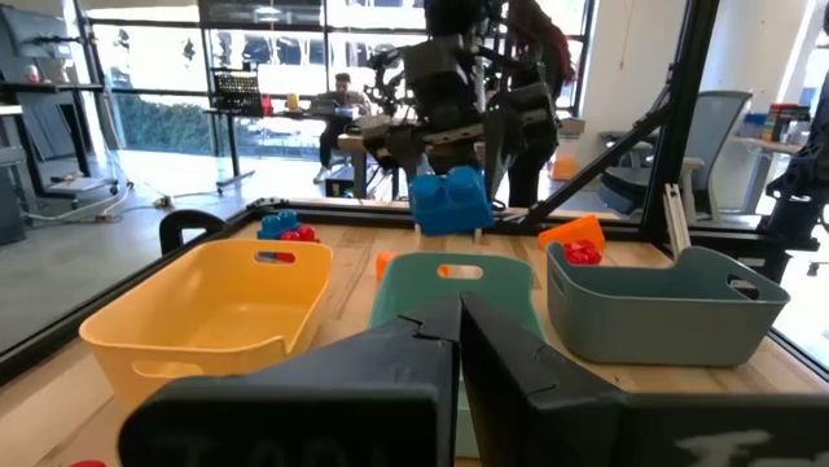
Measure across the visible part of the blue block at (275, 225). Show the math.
Actual size ≈ 5.8 cm
Edges: (258, 231), (297, 219)
Size in pixels = √((297 − 258)² + (231 − 219)²) = 41 px
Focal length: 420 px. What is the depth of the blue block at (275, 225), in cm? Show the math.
Depth = focal length × actual size ÷ size in pixels = 420 × 5.8 ÷ 41 = 59.4 cm
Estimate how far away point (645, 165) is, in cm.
276.9
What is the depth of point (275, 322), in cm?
44.9
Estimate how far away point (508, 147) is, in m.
0.374
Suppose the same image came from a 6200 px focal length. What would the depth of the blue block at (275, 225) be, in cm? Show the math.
Depth = focal length × actual size ÷ size in pixels = 6200 × 5.8 ÷ 41 = 877.1 cm
